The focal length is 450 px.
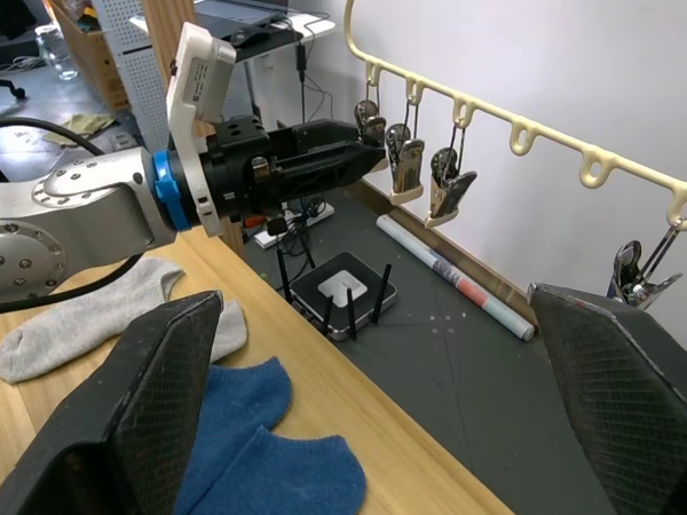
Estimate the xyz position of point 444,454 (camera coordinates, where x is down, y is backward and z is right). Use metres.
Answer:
(0.157, -0.354, 0.081)

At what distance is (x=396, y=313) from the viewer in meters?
1.167

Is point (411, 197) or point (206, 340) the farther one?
point (411, 197)

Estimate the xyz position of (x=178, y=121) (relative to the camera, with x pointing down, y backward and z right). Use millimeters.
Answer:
(-76, -247, -92)

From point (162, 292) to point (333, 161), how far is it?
0.917ft

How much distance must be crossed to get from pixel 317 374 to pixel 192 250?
0.232 m

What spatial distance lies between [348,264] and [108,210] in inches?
38.79

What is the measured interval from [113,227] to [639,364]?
0.856 ft

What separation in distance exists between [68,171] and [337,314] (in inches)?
34.82

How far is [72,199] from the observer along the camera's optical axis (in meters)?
0.239

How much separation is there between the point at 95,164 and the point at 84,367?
25.0 cm

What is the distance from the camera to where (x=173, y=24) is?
1.403 ft

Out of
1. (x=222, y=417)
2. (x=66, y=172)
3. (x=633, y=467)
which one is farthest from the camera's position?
(x=222, y=417)

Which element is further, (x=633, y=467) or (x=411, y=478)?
(x=411, y=478)

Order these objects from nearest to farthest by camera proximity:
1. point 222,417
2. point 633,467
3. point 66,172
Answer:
point 633,467, point 66,172, point 222,417

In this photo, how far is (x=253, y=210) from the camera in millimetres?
290

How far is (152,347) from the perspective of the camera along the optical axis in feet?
0.236

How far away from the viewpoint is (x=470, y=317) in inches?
45.58

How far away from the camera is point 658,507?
0.065 m

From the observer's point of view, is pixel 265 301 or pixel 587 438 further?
pixel 265 301

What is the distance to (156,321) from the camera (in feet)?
0.261

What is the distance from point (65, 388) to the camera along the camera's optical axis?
0.407 meters

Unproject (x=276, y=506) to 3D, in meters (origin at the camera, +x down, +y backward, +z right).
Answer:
(0.179, -0.319, -0.048)
